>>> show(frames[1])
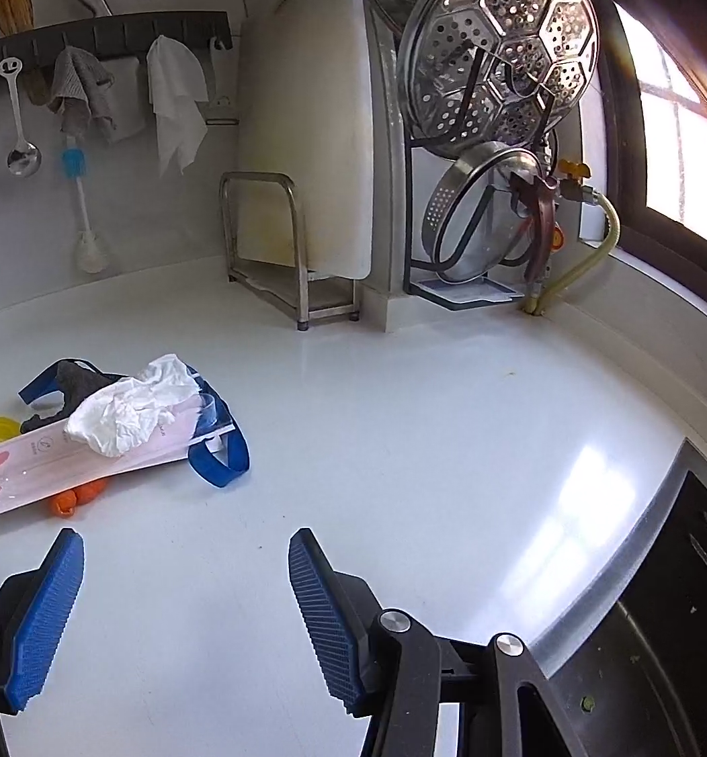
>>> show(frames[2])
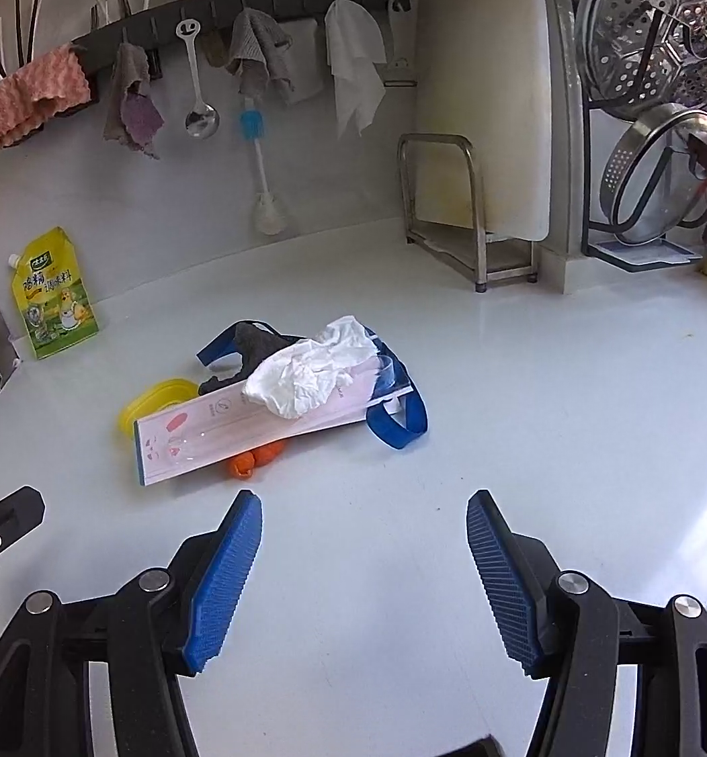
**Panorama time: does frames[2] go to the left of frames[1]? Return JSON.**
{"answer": "yes"}

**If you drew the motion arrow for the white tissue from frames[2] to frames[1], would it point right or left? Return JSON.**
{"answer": "left"}

